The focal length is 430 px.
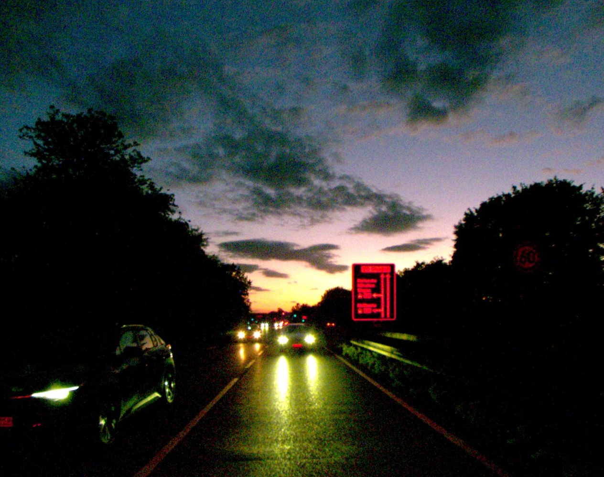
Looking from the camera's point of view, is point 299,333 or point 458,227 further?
point 458,227

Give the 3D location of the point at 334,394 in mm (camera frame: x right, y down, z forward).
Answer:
(726, 3512, 9469)

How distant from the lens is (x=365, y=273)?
83.0 feet

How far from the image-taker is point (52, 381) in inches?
201

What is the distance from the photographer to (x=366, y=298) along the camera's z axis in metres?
25.0

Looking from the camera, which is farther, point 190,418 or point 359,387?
point 359,387

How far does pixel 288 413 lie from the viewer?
7516 mm

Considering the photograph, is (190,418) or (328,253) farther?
(328,253)

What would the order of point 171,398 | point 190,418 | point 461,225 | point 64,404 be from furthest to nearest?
1. point 461,225
2. point 171,398
3. point 190,418
4. point 64,404

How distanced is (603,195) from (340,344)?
21356mm

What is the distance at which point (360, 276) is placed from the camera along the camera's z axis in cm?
2522

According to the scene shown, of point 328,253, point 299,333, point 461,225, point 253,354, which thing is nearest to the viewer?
point 253,354

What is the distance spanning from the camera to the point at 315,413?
7520 millimetres

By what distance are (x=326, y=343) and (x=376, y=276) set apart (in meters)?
6.93

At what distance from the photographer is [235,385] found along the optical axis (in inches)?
434

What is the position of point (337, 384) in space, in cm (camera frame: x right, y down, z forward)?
(91, 378, 1089)

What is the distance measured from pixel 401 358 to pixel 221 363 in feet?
27.3

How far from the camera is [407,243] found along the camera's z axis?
25682 mm

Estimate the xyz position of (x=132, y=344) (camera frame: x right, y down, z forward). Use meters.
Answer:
(-2.79, 1.71, 6.83)

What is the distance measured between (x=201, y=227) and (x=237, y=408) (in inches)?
2184

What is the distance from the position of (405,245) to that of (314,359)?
9879mm

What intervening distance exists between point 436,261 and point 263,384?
159 feet

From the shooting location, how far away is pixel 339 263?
83.8ft
